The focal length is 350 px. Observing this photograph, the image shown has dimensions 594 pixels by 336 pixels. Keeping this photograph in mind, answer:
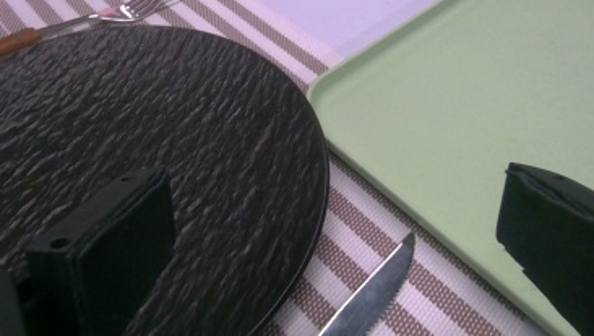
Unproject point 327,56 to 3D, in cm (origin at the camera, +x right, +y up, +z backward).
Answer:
(2.2, 8.1, -25.1)

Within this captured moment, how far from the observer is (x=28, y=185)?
0.17m

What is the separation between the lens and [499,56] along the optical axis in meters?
0.26

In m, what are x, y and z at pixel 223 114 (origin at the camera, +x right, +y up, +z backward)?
(-0.042, 0.030, -0.198)

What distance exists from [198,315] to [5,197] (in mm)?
108

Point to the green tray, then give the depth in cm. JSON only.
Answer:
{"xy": [481, 83], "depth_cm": 24.1}

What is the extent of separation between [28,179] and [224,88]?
4.24 inches

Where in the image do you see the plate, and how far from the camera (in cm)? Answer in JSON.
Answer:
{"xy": [156, 142], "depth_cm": 19.0}

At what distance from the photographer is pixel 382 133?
0.21 metres

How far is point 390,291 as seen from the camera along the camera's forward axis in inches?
6.35

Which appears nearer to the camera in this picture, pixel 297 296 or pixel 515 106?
pixel 297 296

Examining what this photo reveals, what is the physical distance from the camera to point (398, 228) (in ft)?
0.59

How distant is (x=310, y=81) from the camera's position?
0.770 ft

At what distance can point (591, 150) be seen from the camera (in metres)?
0.21

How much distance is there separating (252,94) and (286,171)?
0.06 meters

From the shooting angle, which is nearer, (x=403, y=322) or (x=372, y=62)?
(x=403, y=322)

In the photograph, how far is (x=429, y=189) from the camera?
19.1 centimetres

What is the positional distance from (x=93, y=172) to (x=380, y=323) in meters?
0.15

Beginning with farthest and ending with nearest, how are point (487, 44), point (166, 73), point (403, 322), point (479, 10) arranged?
1. point (479, 10)
2. point (487, 44)
3. point (166, 73)
4. point (403, 322)
